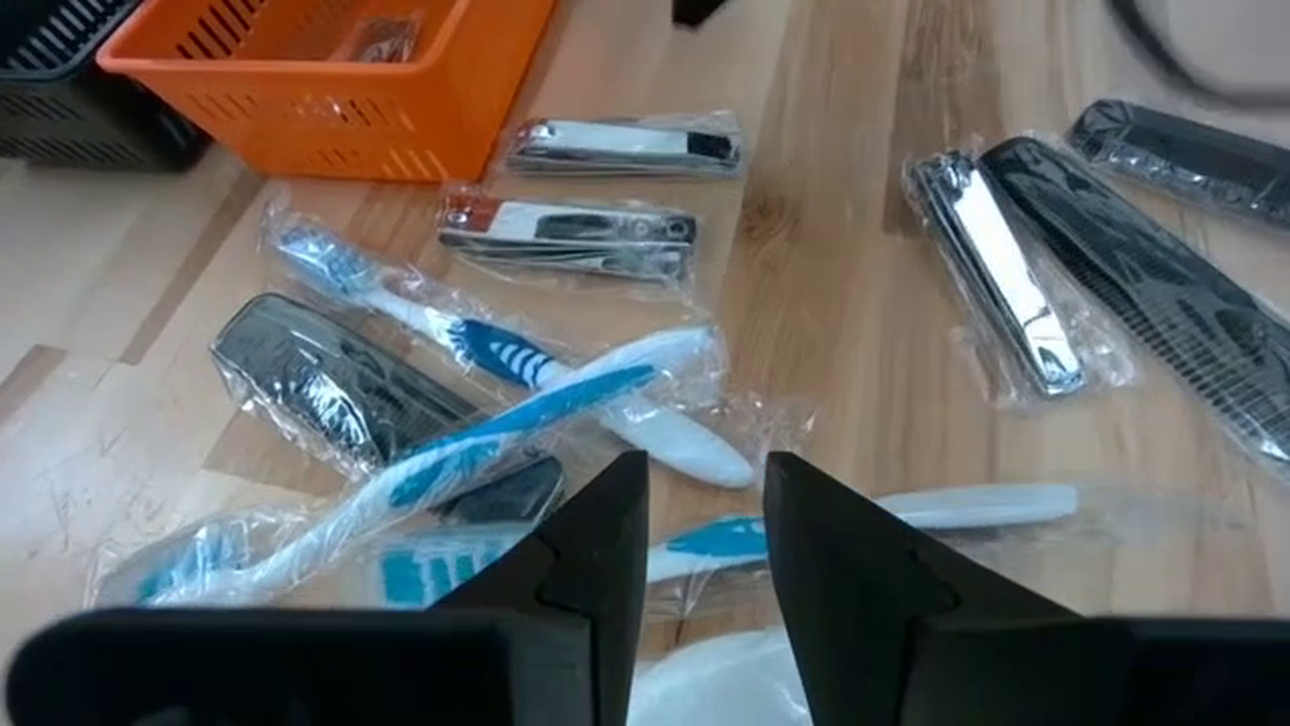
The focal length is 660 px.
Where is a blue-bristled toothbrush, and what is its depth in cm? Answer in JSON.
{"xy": [432, 474], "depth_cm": 16.0}
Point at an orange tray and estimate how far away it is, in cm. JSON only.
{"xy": [319, 117], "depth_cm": 20.4}
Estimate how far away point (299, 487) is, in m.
0.176
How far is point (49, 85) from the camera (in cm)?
20.4
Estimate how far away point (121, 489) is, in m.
0.183
